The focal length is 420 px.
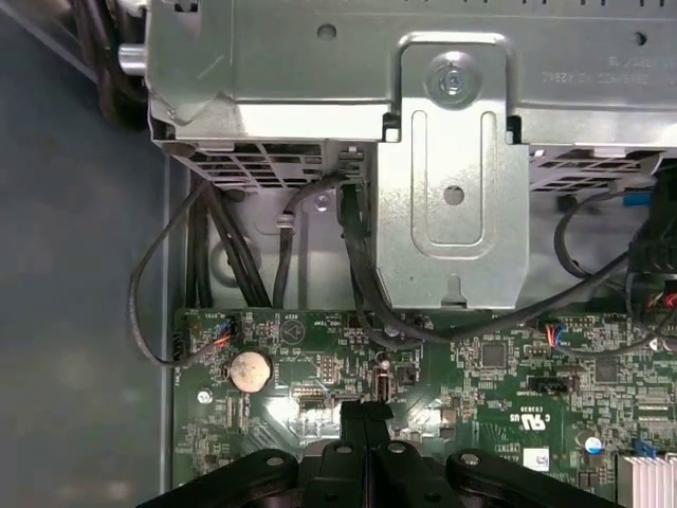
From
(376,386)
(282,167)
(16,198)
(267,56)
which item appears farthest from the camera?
(376,386)

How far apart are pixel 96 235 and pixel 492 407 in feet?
0.640

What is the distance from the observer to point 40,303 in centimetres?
11.8

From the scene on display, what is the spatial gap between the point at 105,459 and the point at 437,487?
12.9 centimetres

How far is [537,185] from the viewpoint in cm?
20.4

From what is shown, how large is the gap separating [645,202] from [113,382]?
25.0 cm

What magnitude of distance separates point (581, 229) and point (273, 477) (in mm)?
209

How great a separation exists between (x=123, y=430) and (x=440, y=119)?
0.168m

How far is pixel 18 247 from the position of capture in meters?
0.110

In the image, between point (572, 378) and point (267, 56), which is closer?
point (267, 56)

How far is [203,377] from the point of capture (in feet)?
0.697

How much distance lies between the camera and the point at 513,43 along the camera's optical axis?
5.22 inches

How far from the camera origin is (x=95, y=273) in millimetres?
146

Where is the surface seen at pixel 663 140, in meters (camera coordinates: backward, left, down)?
(-0.137, -0.108, -0.039)

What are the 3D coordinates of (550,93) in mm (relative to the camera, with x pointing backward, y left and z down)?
(-133, -69, -53)

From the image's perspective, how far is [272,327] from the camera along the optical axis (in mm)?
213

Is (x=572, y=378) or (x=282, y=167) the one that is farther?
(x=572, y=378)

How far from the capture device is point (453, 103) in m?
0.133

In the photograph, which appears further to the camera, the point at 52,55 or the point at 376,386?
the point at 376,386

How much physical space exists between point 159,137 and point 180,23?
0.035m

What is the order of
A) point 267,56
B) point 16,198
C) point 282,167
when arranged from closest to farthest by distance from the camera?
point 16,198
point 267,56
point 282,167

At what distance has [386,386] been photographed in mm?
201

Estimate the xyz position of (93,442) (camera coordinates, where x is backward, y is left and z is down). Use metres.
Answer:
(-0.146, 0.085, 0.065)
